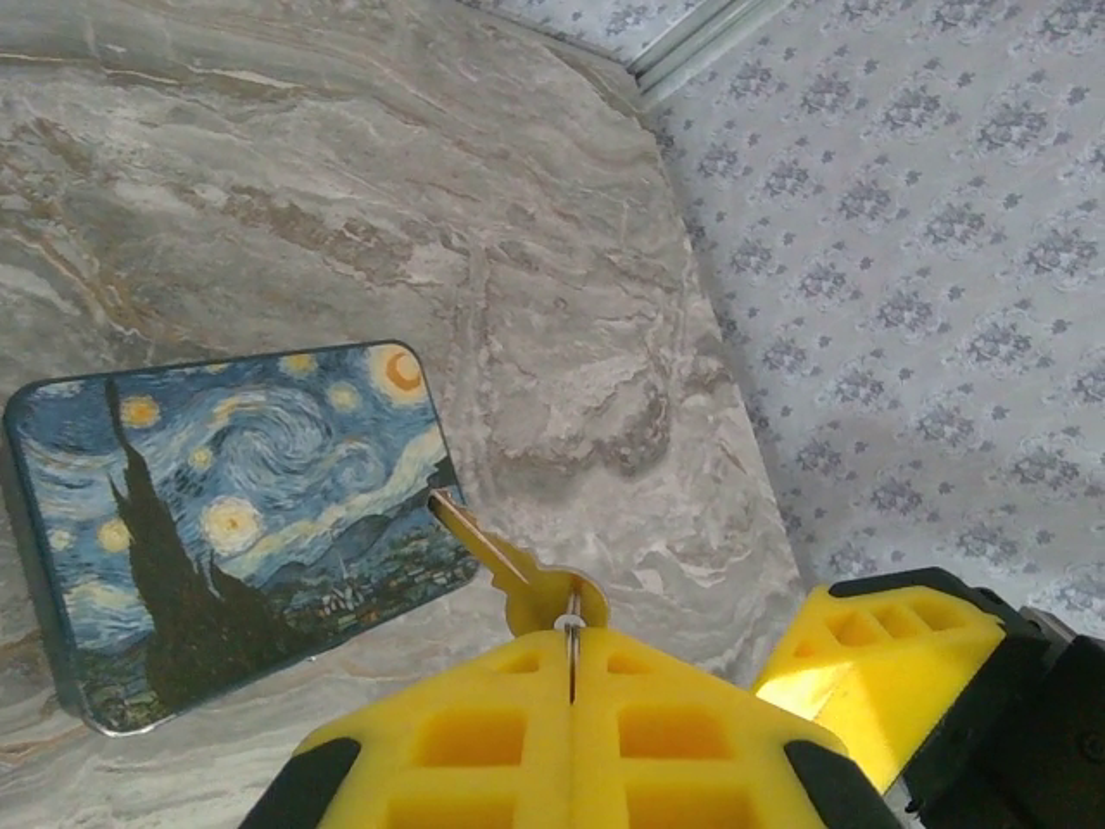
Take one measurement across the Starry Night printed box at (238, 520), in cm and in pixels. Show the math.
Physical size ~ 12.6 cm
Edge pixels: (197, 365), (278, 666)
Apparent size = sqrt((278 - 197)**2 + (666 - 365)**2) = 312 px
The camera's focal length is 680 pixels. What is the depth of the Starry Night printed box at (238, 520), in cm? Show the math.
Distance from the camera = focal length * physical size / apparent size = 680 * 12.6 / 312 = 27.5 cm
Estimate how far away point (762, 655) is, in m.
0.614
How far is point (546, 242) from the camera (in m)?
0.567
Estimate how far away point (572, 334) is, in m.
0.558
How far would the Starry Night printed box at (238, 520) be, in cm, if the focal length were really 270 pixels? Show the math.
Distance from the camera = focal length * physical size / apparent size = 270 * 12.6 / 312 = 10.9 cm
